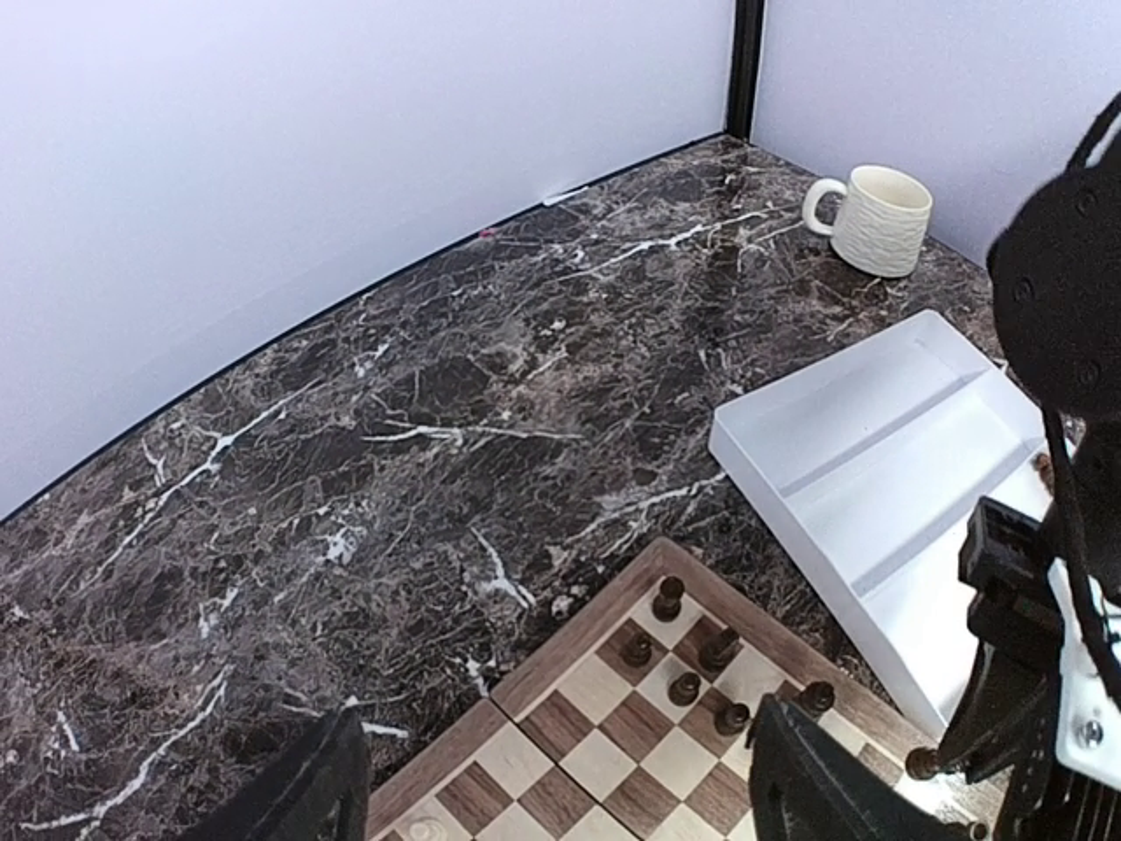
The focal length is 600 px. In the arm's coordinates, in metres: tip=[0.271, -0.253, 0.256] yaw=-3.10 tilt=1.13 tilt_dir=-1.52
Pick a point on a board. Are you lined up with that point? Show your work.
Board: at (578, 752)
Where the gripper would land if lowered straight down: (574, 816)
Error right in the image ≈ 0.003 m
Error up in the image ≈ 0.034 m
Image right, in the arm's axes = (cos(yaw), sin(yaw)) = (cos(-3.10), sin(-3.10)) = (-0.999, -0.042)
Image up, in the arm's axes = (-sin(yaw), cos(yaw)) = (0.042, -0.999)
Move = error right * image right + error up * image up = 0.003 * (-0.999, -0.042) + 0.034 * (0.042, -0.999) = (-0.002, -0.034) m
New position = tip + move = (0.271, -0.253) + (-0.002, -0.034) = (0.269, -0.287) m
Distance to move = sqrt((-0.002)^2 + (-0.034)^2) = 0.034 m
Lined up (within 0.02 m)? 0.034 >= 0.02, so no
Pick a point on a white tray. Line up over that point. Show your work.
White tray: at (866, 456)
Where the gripper would land if lowered straight down: (574, 816)
Error right in the image ≈ 0.228 m
Error up in the image ≈ 0.225 m
Image right, in the arm's axes = (cos(yaw), sin(yaw)) = (cos(-3.10), sin(-3.10)) = (-0.999, -0.042)
Image up, in the arm's axes = (-sin(yaw), cos(yaw)) = (0.042, -0.999)
Move = error right * image right + error up * image up = 0.228 * (-0.999, -0.042) + 0.225 * (0.042, -0.999) = (-0.218, -0.234) m
New position = tip + move = (0.271, -0.253) + (-0.218, -0.234) = (0.053, -0.487) m
Distance to move = sqrt((-0.218)^2 + (-0.234)^2) = 0.320 m
Lined up to begin with (within 0.02 m)? 0.320 >= 0.02, so no
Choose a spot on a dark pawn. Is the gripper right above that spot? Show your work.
Dark pawn: at (668, 603)
Where the gripper would land if lowered straight down: (574, 816)
Error right in the image ≈ 0.056 m
Error up in the image ≈ 0.112 m
Image right, in the arm's axes = (cos(yaw), sin(yaw)) = (cos(-3.10), sin(-3.10)) = (-0.999, -0.042)
Image up, in the arm's axes = (-sin(yaw), cos(yaw)) = (0.042, -0.999)
Move = error right * image right + error up * image up = 0.056 * (-0.999, -0.042) + 0.112 * (0.042, -0.999) = (-0.051, -0.114) m
New position = tip + move = (0.271, -0.253) + (-0.051, -0.114) = (0.220, -0.367) m
Distance to move = sqrt((-0.051)^2 + (-0.114)^2) = 0.125 m
Lined up (within 0.02 m)? 0.125 >= 0.02, so no
